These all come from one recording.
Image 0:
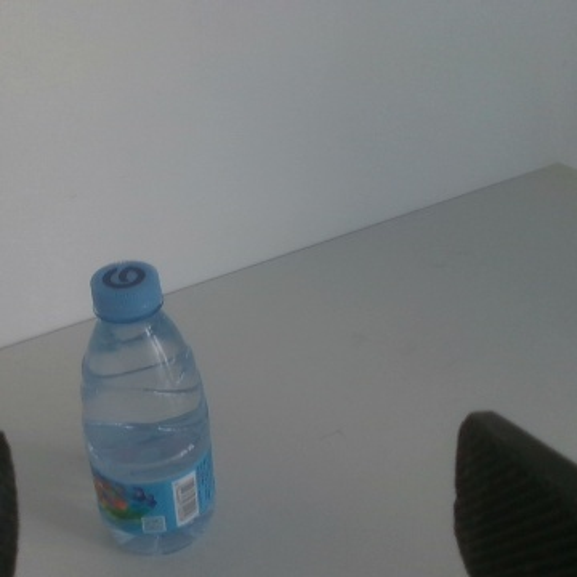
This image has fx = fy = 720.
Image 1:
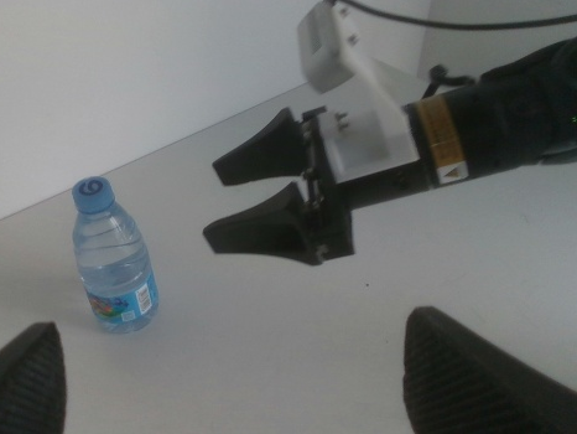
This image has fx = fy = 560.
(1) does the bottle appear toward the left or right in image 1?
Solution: left
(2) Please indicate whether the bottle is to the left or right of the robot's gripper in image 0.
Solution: left
